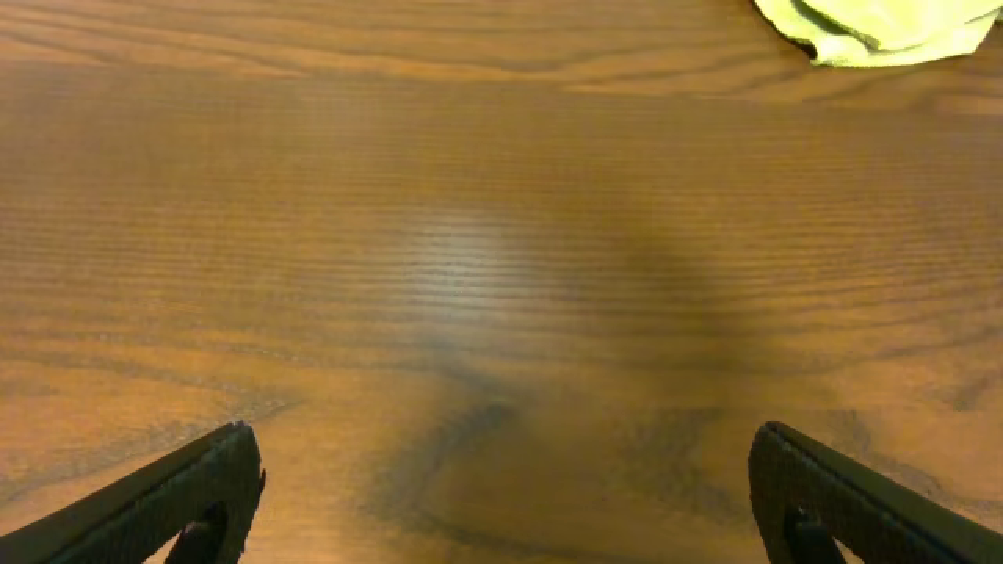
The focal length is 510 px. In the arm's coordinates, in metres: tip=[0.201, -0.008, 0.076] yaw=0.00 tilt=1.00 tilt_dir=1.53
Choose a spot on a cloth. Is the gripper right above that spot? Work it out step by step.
Cloth: at (862, 32)
Going straight down, the gripper lands at: (482, 526)
Gap right in the image ≈ 0.229 m
Gap up in the image ≈ 0.275 m
Image right, in the arm's axes = (cos(yaw), sin(yaw)) = (cos(0.00), sin(0.00)) = (1.000, 0.000)
Image up, in the arm's axes = (-sin(yaw), cos(yaw)) = (0.000, 1.000)
Move = gap right × image right + gap up × image up = 0.229 × (1.000, 0.000) + 0.275 × (0.000, 1.000) = (0.229, 0.275) m
New position = tip + move = (0.201, -0.008) + (0.229, 0.275) = (0.430, 0.267) m
Distance to move = √(0.229² + 0.275²) = 0.358 m
Lined up (within 0.02 m)? 0.358 ≥ 0.02, so no
